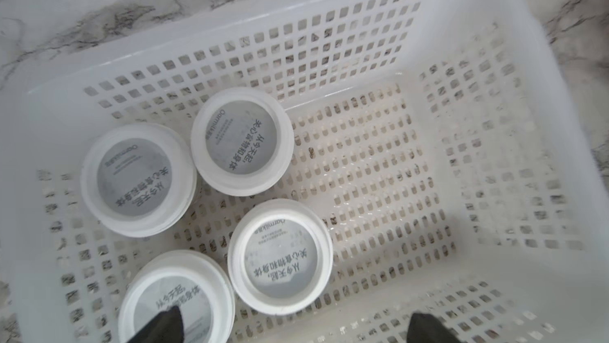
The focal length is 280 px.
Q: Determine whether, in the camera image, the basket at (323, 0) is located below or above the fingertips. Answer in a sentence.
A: In the camera image, the basket at (323, 0) is above the fingertips.
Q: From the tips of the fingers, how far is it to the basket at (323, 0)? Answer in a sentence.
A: Measured at the fingertips, my distance to the basket at (323, 0) is 17.5 cm.
